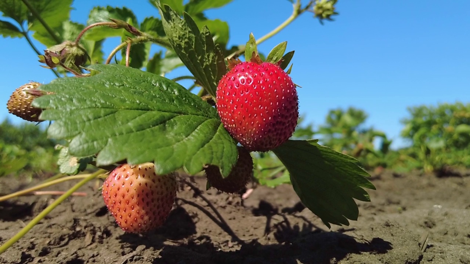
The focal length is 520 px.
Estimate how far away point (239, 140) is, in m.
0.187
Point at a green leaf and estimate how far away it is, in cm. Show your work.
Pixel: (136, 120)
Edges: (37, 98), (236, 146)
Apparent size = √((236 - 37)² + (146 - 98)²) = 205 px
Real size ≈ 6.8 cm
Depth = focal length × real size / apparent size = 520 × 6.8 / 205 = 17.2 cm
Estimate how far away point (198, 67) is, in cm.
20.2
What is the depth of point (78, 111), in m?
0.171
